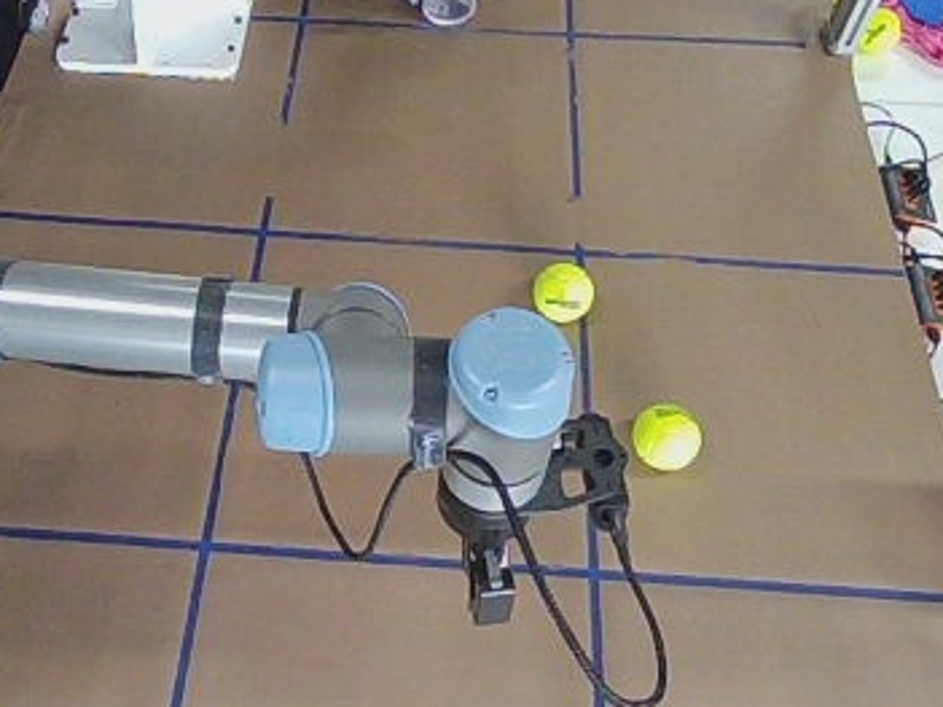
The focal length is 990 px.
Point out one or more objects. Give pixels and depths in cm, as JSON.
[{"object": "yellow tennis ball on desk", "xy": [885, 30], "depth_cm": 154.8}, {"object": "orange black power strip", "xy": [906, 186], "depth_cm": 138.2}]
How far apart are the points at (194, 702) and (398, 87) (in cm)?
83.6
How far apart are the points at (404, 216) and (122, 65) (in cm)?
47.9
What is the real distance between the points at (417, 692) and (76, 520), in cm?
39.3
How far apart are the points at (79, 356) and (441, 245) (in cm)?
59.1
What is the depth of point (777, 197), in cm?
129.0
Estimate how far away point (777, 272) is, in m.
1.224
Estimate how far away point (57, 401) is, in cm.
111.9
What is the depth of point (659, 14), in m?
1.494
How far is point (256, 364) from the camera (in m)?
0.730
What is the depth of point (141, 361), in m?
0.736
